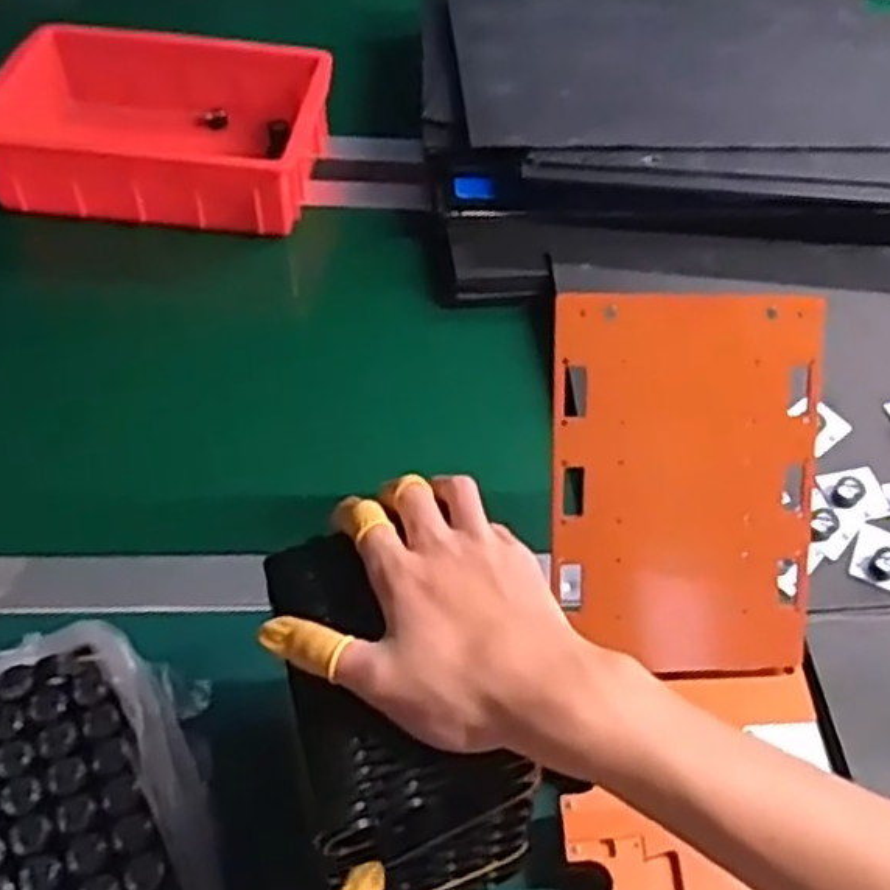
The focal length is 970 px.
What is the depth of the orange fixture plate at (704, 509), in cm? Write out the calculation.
Opposite edges: (687, 293), (687, 677)
Actual span ~ 23.4 cm
Span in pixels = 677 - 293 = 384 px
Distance = focal length * actual span / span in pixels = 970 * 23.4 / 384 = 59.1 cm
